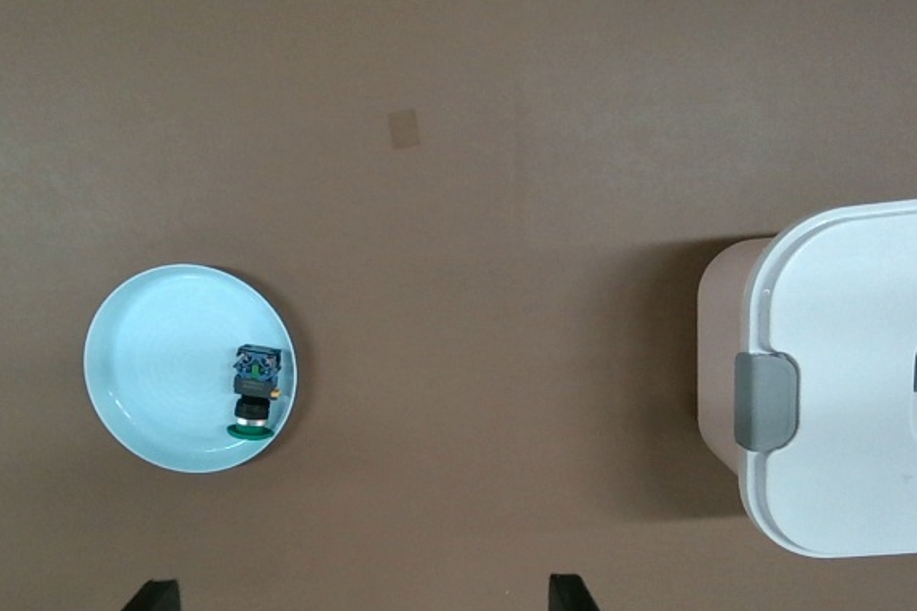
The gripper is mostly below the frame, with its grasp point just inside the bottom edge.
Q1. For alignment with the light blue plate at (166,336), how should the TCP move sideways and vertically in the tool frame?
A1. Left 0.203 meters, up 0.042 meters.

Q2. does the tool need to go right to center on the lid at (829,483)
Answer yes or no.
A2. Yes.

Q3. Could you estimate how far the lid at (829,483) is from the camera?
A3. 0.406 meters.

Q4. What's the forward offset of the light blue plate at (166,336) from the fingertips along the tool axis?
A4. 0.387 meters.

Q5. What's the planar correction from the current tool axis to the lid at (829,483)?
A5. Right 0.287 meters, down 0.045 meters.

